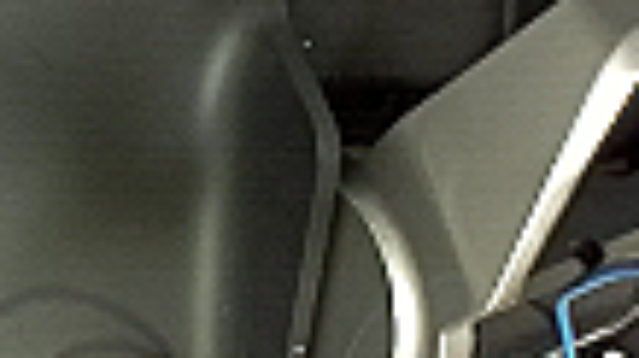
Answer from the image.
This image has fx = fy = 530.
<question>From the viewpoint of this shot, is the point at 372,14 under 5 inches away? (yes/no)</question>
<answer>no</answer>
<question>From the viewpoint of this shot, is the point at 102,255 under 20 inches away? (yes/no)</question>
<answer>yes</answer>
<question>From the viewpoint of this shot, is the point at 243,132 under 4 inches away? (yes/no)</question>
<answer>no</answer>
<question>From the viewpoint of this shot, is the point at 167,231 under 15 inches away? (yes/no)</question>
<answer>yes</answer>
<question>From the viewpoint of this shot, is the point at 307,49 under 22 inches away? (yes/no)</question>
<answer>yes</answer>
<question>From the viewpoint of this shot, is the point at 319,73 under 6.9 inches away? (yes/no)</question>
<answer>no</answer>
